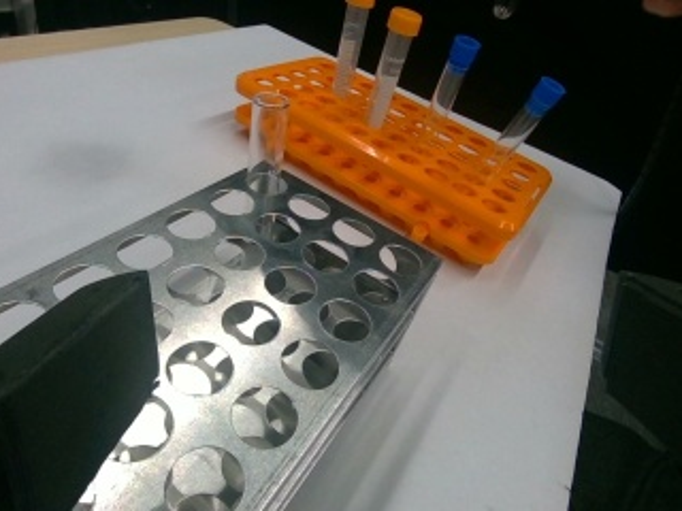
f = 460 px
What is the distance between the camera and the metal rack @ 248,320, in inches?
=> 5.9 in or so.
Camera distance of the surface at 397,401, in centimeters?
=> 23.2 cm.
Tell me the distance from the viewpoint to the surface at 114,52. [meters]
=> That's 0.446 m.
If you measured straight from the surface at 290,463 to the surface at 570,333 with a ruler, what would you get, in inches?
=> Roughly 9.8 in.
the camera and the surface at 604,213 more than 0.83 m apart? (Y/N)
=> N
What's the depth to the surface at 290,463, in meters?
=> The camera is 0.119 m from the surface at 290,463.
